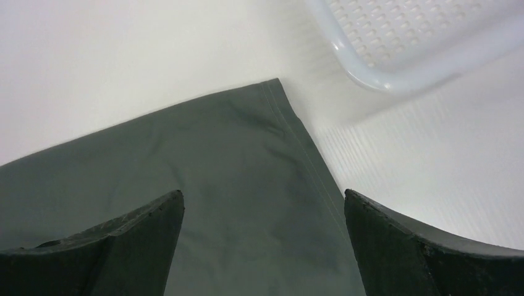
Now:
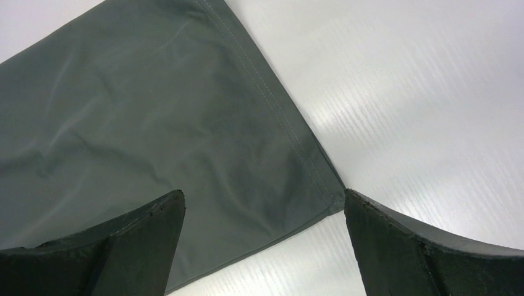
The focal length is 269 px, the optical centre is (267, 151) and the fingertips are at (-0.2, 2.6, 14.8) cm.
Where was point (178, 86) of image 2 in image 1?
[251, 192]
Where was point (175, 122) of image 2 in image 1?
[244, 223]
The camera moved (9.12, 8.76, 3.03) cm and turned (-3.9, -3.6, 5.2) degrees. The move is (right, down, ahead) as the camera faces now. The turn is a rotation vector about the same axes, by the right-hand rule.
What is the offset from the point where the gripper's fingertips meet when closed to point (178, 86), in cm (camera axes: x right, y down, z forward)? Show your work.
Match in image 1: (251, 192)
Lens distortion: small
Corrected for the turn = (251, 192) rotated by (3.9, 3.6, -5.2) degrees = (271, 174)
Shift in x = 271 - 178 = 93 px
Pixels from centre = 271 - 267 = 4 px
Depth = (focal length * move right - pixels from centre * move ahead) / shift = (269 * 9.12 - 4 * 3.03) / 93 = (2453.28 - 12.12) / 93 = 2441.16 / 93 = 26.2 cm
Right of the camera = (x - centre x) * depth / focal length = (178 - 267) * 26.2 / 269 = -8.7 cm
Down from the camera = (y - centre y) * depth / focal length = (86 - 151) * 26.2 / 269 = -6.3 cm
Offset = (right, down, depth) - fingertips = (-8.7, -6.3, 26.2) - (-0.2, 2.6, 14.8) = (-8.5, -8.9, 11.4) cm
If I closed now, would that point be between the fingertips? no
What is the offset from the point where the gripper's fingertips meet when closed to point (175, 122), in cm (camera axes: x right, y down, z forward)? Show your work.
Match in image 1: (244, 223)
Lens distortion: small
Corrected for the turn = (244, 223) rotated by (3.9, 3.6, -5.2) degrees = (267, 205)
Shift in x = 267 - 175 = 92 px
Pixels from centre = 267 - 267 = 0 px
Depth = (focal length * move right - pixels from centre * move ahead) / shift = (269 * 9.12 - 0 * 3.03) / 92 = (2453.28 - 0) / 92 = 2453.28 / 92 = 26.7 cm
Right of the camera = (x - centre x) * depth / focal length = (175 - 267) * 26.7 / 269 = -9.1 cm
Down from the camera = (y - centre y) * depth / focal length = (122 - 151) * 26.7 / 269 = -2.9 cm
Offset = (right, down, depth) - fingertips = (-9.1, -2.9, 26.7) - (-0.2, 2.6, 14.8) = (-8.9, -5.5, 11.9) cm
If I closed now, would that point be between the fingertips? no
